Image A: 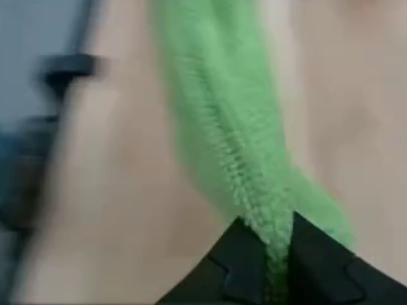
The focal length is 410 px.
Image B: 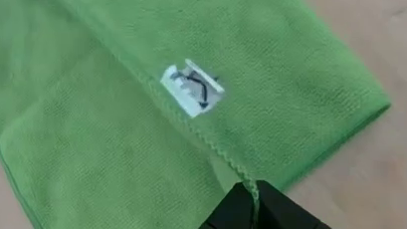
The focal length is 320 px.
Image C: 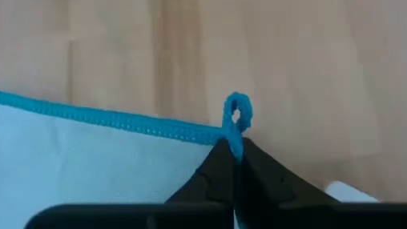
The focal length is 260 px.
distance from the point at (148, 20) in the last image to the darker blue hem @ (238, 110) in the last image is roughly 6.4 centimeters
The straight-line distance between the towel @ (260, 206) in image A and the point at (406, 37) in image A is 39.2 centimeters.
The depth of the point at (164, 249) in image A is 29.9 centimeters.
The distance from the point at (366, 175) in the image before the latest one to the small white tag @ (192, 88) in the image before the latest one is 10.5 centimeters.
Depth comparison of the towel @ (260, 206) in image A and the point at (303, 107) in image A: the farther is the point at (303, 107) in image A.
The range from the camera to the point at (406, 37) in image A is 41.1 centimeters.
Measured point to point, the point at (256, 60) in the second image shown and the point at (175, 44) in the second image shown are 5.2 centimeters apart.
